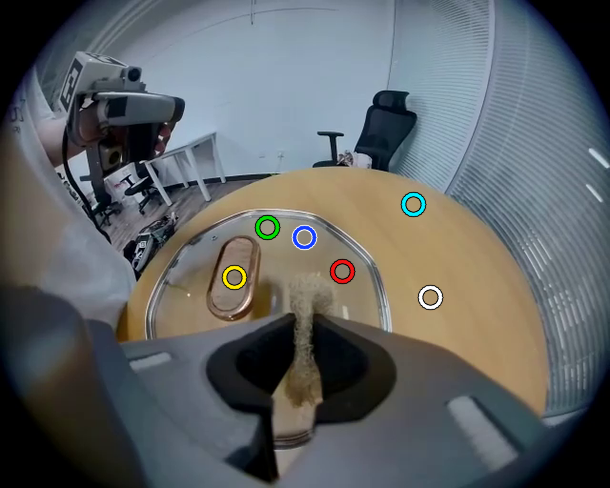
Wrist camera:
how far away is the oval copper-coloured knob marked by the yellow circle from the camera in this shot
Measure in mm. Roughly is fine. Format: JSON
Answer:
{"answer_mm": 103}
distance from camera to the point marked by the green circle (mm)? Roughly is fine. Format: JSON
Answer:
{"answer_mm": 239}
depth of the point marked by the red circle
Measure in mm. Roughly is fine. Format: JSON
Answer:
{"answer_mm": 190}
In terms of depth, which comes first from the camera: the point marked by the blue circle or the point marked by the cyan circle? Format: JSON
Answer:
{"answer": "point marked by the blue circle"}
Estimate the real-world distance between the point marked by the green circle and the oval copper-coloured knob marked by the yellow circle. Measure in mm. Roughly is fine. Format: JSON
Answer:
{"answer_mm": 147}
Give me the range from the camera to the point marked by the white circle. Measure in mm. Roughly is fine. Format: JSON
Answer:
{"answer_mm": 163}
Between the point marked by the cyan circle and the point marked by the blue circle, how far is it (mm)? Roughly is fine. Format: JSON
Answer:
{"answer_mm": 312}
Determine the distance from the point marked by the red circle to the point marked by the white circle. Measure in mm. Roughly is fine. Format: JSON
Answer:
{"answer_mm": 139}
